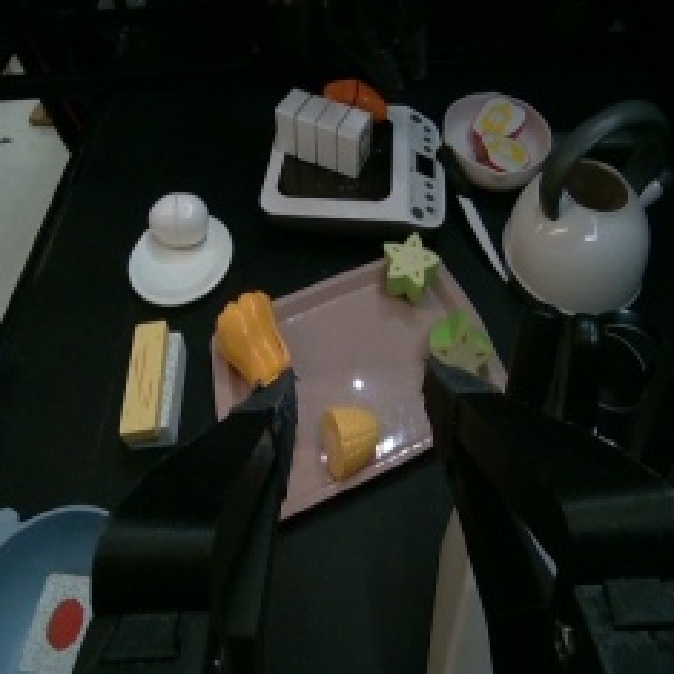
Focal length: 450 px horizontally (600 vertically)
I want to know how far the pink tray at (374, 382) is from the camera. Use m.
About 0.376 meters.

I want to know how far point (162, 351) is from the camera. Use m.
About 0.364 meters.

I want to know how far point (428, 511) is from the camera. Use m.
About 0.322 meters.

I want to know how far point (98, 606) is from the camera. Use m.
About 0.070 meters.

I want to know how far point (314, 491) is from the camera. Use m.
About 0.324 meters.

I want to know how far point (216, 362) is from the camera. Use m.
About 0.379 meters.

